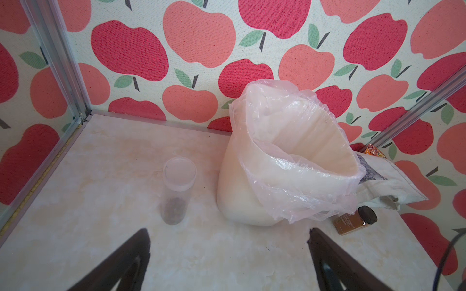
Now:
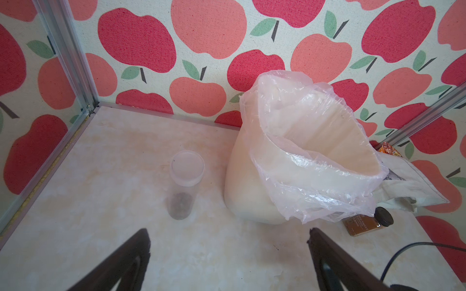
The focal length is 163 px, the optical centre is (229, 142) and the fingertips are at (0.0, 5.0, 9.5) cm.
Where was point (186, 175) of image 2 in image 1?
[179, 180]
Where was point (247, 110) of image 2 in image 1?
[236, 118]
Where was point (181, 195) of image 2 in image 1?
[174, 201]
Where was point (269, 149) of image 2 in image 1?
[256, 154]
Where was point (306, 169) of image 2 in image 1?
[289, 171]
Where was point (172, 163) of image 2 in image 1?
[165, 169]
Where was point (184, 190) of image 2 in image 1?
[177, 195]
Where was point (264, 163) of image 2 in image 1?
[252, 167]
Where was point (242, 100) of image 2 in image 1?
[231, 108]
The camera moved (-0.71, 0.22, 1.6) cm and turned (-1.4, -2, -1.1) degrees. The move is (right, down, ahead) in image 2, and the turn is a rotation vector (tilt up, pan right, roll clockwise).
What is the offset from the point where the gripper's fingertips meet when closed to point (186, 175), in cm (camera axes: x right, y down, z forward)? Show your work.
Same point in image 1: (179, 180)
Lens distortion: small
With the camera's turn undone = (179, 180) rotated by (1.4, 2, 1.1) degrees = (185, 175)
Shift in x = 185 - 186 = -1 px, too small to triangulate
Estimated depth ≈ 24.7 cm
Right of the camera ≈ -6.6 cm
Down from the camera ≈ 4.7 cm
Offset = (right, down, depth) - fingertips = (-6.6, 4.7, 24.7) - (0.0, 5.0, 9.5) = (-6.6, -0.3, 15.2) cm
If I closed now, would that point be between the fingertips? no
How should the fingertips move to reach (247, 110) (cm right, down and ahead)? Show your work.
Same point in image 1: (236, 118)
Lens distortion: small
With the camera's turn undone = (236, 118) rotated by (1.4, 2, 1.1) degrees = (242, 114)
Shift in x = 242 - 247 = -5 px, too small to triangulate
Estimated depth ≈ 26.8 cm
Right of the camera ≈ 3.0 cm
Down from the camera ≈ -4.9 cm
Offset = (right, down, depth) - fingertips = (3.0, -4.9, 26.8) - (0.0, 5.0, 9.5) = (3.0, -9.9, 17.3) cm
If I closed now, would that point be between the fingertips? no
